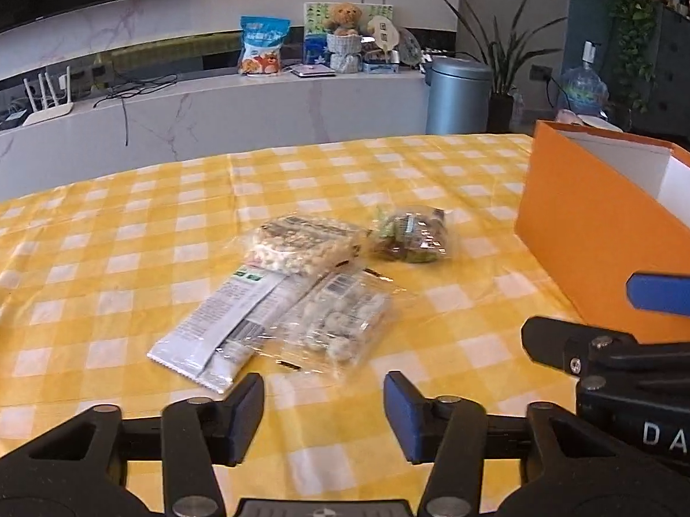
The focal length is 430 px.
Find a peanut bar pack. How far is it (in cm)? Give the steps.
Pixel: (301, 243)
Edge pixels: (253, 236), (358, 256)
Size in the image = √((358 - 253)² + (256 - 236)²) = 107 px
True size ≈ 8.3 cm
Distance from the camera = focal length × true size / size in the image = 430 × 8.3 / 107 = 33.4 cm
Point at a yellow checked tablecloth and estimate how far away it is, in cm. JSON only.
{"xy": [90, 263], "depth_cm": 35.5}
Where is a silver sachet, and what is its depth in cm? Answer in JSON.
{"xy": [217, 327], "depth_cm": 27.5}
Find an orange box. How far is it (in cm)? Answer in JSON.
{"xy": [593, 234], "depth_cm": 27.6}
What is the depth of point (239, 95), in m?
1.42
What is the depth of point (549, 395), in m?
0.24
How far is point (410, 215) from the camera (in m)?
0.35
